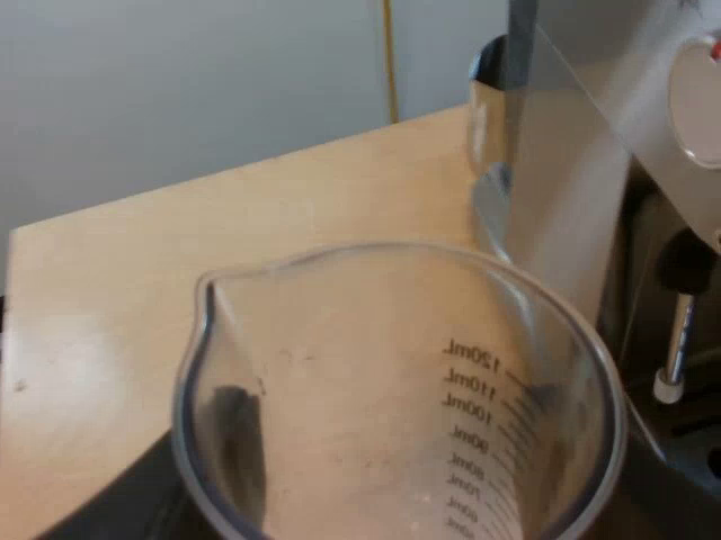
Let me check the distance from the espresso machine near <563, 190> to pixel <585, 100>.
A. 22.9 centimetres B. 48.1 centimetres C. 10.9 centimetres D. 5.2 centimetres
D
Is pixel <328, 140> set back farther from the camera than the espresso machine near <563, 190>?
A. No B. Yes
B
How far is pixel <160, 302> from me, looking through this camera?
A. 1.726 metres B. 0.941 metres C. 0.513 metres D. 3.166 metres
C
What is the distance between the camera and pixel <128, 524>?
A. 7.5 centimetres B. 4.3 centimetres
A
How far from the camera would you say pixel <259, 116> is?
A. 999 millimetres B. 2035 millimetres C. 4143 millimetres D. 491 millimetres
A
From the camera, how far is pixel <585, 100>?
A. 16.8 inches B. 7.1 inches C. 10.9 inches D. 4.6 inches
C
